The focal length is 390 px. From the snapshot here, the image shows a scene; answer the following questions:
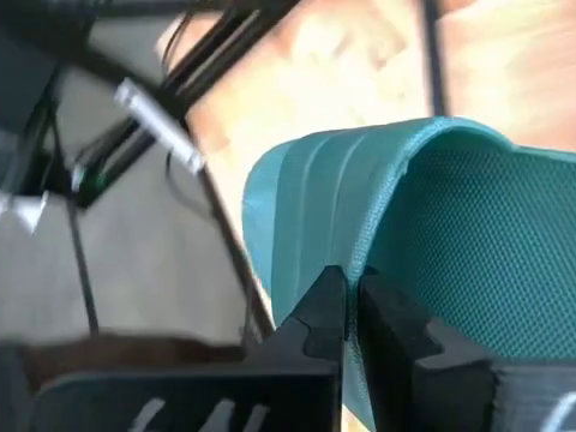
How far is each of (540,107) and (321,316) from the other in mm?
389

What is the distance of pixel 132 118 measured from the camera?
70.3 cm

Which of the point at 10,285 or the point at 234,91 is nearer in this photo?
the point at 234,91

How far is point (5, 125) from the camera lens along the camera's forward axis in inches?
30.04

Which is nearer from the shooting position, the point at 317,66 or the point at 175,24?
the point at 317,66

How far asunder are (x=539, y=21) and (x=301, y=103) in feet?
0.930

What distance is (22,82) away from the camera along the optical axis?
0.751 meters

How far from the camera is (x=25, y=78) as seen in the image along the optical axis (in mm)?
751

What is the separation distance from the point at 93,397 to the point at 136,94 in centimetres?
61.3

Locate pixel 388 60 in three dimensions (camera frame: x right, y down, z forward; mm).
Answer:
(122, -188, 463)

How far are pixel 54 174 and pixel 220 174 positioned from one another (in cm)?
32.3

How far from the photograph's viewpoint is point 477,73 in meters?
0.397

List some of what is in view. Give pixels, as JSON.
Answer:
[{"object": "teal slide", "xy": [502, 240]}]

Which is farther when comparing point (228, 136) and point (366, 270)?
point (228, 136)

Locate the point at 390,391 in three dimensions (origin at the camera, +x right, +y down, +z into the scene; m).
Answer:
(0.019, 0.032, 0.069)

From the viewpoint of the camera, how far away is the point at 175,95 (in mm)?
642

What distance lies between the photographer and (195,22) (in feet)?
2.189

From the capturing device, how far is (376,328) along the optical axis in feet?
0.254
